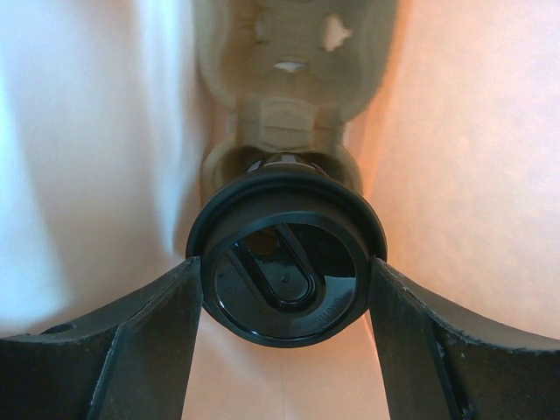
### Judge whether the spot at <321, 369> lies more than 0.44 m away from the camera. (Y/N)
N

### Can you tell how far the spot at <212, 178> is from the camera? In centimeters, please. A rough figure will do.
19 cm

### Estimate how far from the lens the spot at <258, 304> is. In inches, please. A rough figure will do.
6 in

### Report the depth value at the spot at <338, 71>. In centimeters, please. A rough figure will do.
17 cm

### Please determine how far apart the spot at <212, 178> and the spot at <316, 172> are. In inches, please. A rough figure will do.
3 in

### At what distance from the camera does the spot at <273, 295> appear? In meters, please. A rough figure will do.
0.14 m

